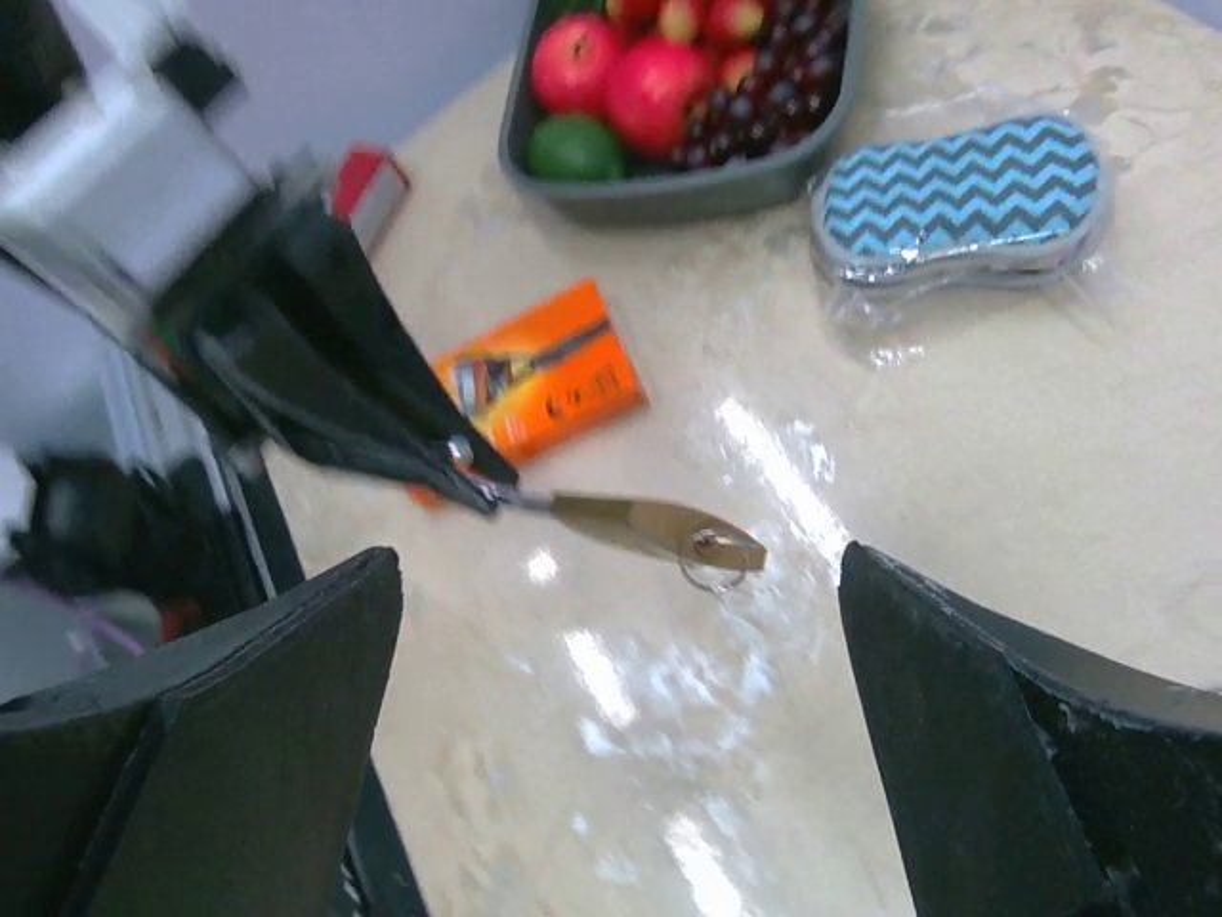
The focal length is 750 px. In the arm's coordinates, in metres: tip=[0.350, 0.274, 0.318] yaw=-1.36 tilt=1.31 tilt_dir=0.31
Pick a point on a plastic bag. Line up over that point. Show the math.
Plastic bag: at (978, 201)
Going straight down, the gripper lands at: (807, 713)
Offset right in the image: about 0.126 m
Offset up in the image: about 0.258 m
Image right, in the arm's axes = (cos(yaw), sin(yaw)) = (cos(-1.36), sin(-1.36)) = (0.209, -0.978)
Image up, in the arm's axes = (-sin(yaw), cos(yaw)) = (0.978, 0.209)
Move = offset right * image right + offset up * image up = 0.126 * (0.209, -0.978) + 0.258 * (0.978, 0.209) = (0.279, -0.069) m
New position = tip + move = (0.350, 0.274) + (0.279, -0.069) = (0.629, 0.205) m
Distance to move = sqrt(0.279^2 + (-0.069)^2) = 0.287 m
Lined up before the move (within 0.02 m)? 0.287 >= 0.02, so no
